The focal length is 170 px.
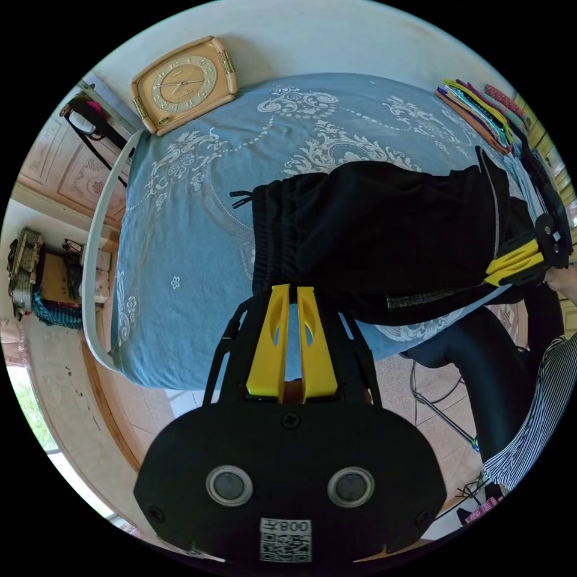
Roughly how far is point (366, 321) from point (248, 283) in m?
0.241

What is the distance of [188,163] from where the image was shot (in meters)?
0.422

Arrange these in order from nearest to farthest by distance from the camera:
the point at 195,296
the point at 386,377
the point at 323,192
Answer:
1. the point at 323,192
2. the point at 195,296
3. the point at 386,377

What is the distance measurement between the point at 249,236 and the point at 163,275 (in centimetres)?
26.2

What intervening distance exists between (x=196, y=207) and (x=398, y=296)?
1.757ft

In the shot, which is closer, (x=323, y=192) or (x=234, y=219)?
(x=323, y=192)

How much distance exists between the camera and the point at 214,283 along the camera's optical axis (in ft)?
1.156

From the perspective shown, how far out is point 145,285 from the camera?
1.253ft

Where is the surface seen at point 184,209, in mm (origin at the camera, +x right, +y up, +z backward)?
(-308, 241, -394)

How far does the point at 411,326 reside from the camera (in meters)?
0.287

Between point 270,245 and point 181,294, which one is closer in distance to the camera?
point 270,245

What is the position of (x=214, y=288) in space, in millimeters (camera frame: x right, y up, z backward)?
(-168, 11, -351)

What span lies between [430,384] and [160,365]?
1.534 metres

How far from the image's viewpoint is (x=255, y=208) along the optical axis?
29.9cm

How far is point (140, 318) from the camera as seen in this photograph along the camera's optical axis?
371 mm

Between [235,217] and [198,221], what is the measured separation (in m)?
0.111

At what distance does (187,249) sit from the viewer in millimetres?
375

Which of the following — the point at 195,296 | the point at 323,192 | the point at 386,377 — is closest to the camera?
the point at 323,192

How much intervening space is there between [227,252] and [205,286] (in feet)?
0.304

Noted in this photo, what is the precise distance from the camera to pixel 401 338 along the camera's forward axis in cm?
29.4

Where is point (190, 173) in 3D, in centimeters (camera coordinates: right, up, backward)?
(-33.2, 39.3, -41.2)

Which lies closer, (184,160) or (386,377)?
(184,160)

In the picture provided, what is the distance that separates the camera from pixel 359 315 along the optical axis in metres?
0.284
